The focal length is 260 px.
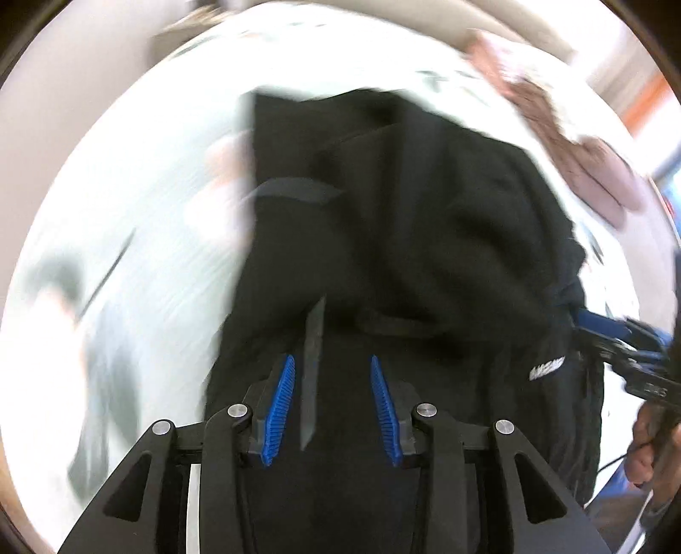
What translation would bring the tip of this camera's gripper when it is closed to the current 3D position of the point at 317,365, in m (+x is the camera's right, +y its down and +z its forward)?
(-0.011, 0.015, 0.036)

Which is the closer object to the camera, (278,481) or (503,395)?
(278,481)

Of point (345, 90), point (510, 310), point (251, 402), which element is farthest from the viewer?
point (345, 90)

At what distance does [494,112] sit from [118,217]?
0.873m

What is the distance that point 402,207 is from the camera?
0.547ft

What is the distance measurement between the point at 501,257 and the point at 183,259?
25.6 centimetres

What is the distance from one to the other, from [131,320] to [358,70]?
1.856 feet

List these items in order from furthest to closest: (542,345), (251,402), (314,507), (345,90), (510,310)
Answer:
(345,90)
(542,345)
(510,310)
(314,507)
(251,402)

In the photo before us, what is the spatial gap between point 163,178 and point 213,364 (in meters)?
0.197

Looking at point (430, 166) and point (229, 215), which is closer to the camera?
point (430, 166)

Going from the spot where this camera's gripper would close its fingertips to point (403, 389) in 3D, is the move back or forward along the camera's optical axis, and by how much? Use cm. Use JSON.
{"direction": "back", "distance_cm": 4.6}

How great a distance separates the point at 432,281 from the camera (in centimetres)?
16.9

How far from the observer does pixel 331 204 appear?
0.181m

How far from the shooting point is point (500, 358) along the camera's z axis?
19.9cm

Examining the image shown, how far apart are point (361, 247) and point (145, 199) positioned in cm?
21.8

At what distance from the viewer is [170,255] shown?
191 mm

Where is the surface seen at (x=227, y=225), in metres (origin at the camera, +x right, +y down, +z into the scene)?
(-0.094, -0.055, 0.212)

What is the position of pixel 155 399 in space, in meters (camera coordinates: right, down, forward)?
(-0.135, 0.083, 0.148)

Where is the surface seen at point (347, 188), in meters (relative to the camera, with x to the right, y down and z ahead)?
(0.008, -0.069, 0.173)

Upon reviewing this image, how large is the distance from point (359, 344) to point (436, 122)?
203mm

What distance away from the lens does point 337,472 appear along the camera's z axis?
0.139 m

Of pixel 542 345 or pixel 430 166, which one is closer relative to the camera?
pixel 430 166

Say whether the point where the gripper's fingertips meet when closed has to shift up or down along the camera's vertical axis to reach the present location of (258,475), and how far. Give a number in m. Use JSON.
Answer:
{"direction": "down", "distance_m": 0.084}

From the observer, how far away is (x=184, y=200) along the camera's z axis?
8.30 inches

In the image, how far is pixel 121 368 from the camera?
14.7 centimetres

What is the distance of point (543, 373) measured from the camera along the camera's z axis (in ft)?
0.657

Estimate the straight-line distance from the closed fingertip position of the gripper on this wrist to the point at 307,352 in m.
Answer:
0.042
